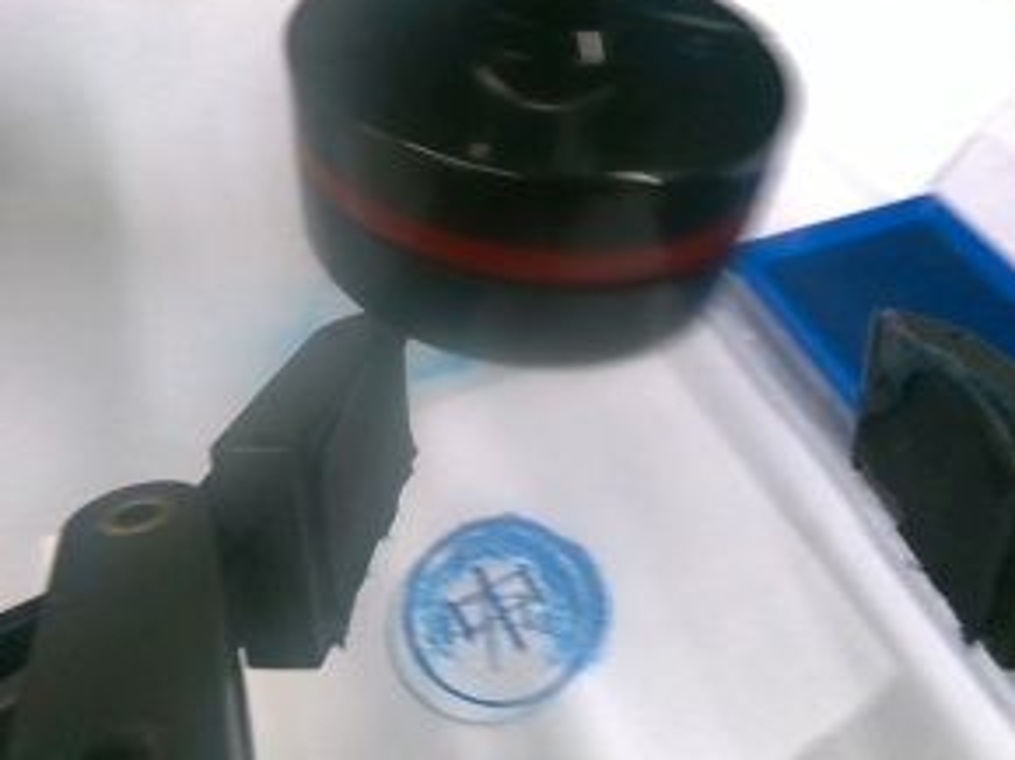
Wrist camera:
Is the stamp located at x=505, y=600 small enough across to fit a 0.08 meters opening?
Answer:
Yes.
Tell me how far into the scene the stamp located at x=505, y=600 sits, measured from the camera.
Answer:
About 16.1 centimeters.
